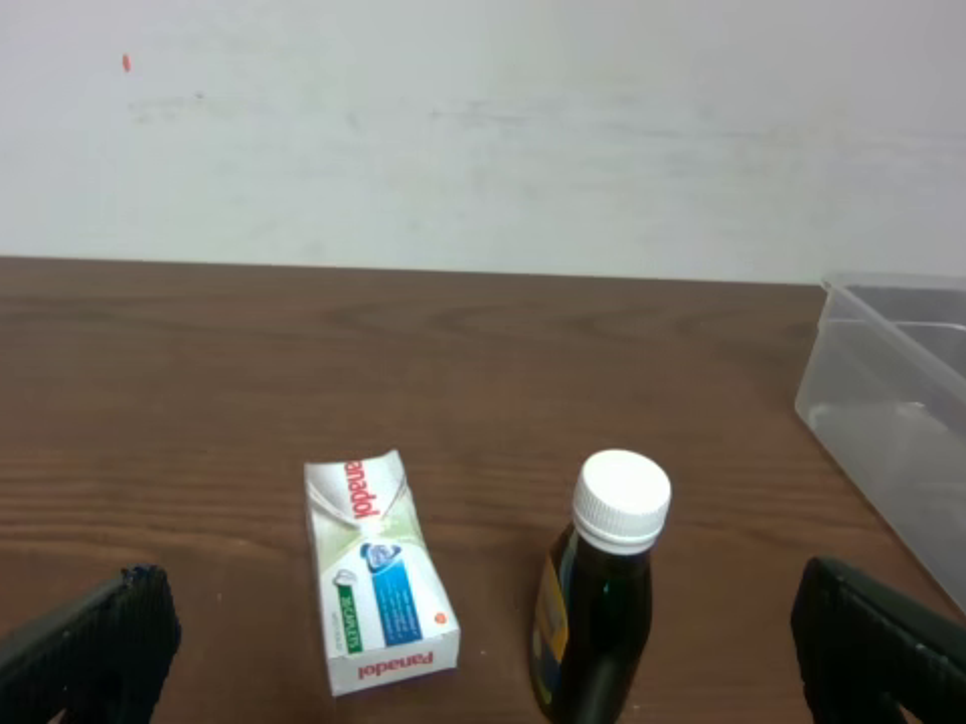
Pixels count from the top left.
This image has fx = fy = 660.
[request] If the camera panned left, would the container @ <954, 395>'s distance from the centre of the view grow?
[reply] yes
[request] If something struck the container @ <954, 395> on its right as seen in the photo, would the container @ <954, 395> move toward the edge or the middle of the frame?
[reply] the middle
